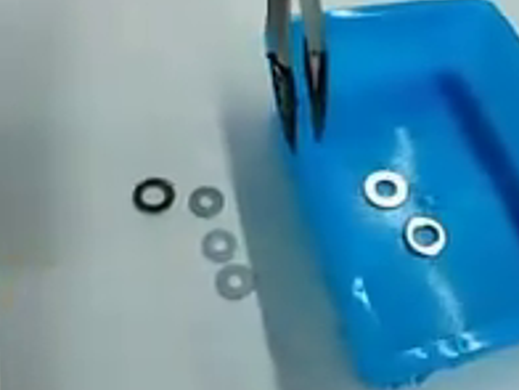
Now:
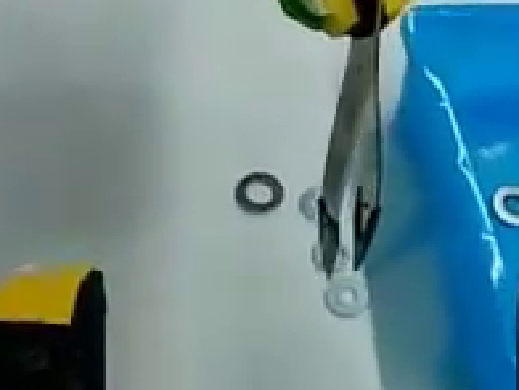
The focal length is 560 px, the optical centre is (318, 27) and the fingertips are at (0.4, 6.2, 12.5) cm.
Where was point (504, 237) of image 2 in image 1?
[376, 218]
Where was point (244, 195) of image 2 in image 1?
[140, 199]
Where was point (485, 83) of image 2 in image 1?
[359, 76]
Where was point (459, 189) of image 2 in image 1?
[333, 178]
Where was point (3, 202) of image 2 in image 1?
out of view
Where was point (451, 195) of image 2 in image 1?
[326, 183]
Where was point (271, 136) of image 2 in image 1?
[162, 143]
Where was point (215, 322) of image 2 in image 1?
[121, 315]
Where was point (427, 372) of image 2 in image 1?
[314, 348]
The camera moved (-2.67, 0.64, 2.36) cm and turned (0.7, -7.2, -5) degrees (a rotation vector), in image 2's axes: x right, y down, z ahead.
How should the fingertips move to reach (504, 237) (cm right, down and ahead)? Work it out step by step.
Same point in image 1: (376, 218)
Lens distortion: too large to triangulate
Depth: about 20.5 cm
Right of the camera: about 7.5 cm
Down from the camera: about 8.4 cm
Offset = (right, down, depth) - fingertips = (7.5, 8.4, 20.5) - (0.4, 6.2, 12.5) = (7.1, 2.2, 8.0) cm
Is that point where the fingertips would close? no
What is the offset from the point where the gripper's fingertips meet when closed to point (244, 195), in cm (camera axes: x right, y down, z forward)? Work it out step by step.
Same point in image 1: (140, 199)
Lens distortion: too large to triangulate
Depth: about 21.8 cm
Right of the camera: about -3.0 cm
Down from the camera: about 6.8 cm
Offset = (right, down, depth) - fingertips = (-3.0, 6.8, 21.8) - (0.4, 6.2, 12.5) = (-3.4, 0.6, 9.3) cm
Is that point where the fingertips would close? no
